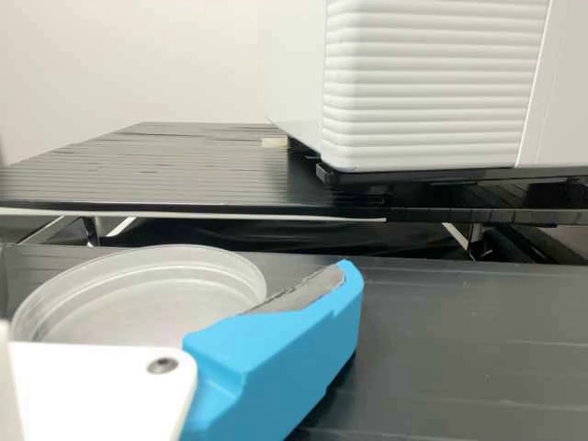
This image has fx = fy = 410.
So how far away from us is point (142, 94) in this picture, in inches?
Roughly 35.1 in.

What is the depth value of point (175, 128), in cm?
Roughly 78.2 cm.

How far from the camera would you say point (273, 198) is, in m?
The depth is 0.347 m.

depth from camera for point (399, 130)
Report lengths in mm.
Approximately 255 mm.

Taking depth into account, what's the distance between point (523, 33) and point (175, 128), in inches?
My estimate is 25.7 in.

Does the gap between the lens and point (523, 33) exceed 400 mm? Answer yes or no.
No.

